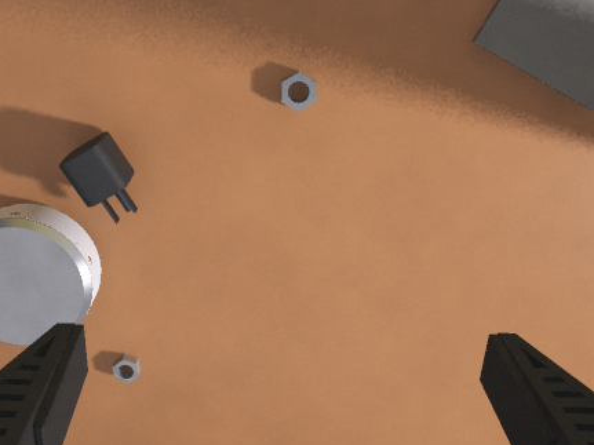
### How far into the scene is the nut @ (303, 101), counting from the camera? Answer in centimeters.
Approximately 39.0cm

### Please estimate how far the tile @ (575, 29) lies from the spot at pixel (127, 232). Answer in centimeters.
Approximately 28.4cm

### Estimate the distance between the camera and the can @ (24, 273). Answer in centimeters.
Approximately 38.7cm

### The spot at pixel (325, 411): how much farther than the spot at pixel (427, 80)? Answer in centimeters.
Approximately 7.4cm

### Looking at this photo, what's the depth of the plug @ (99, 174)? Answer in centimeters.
Approximately 37.0cm

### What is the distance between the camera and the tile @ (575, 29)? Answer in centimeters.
Approximately 39.2cm

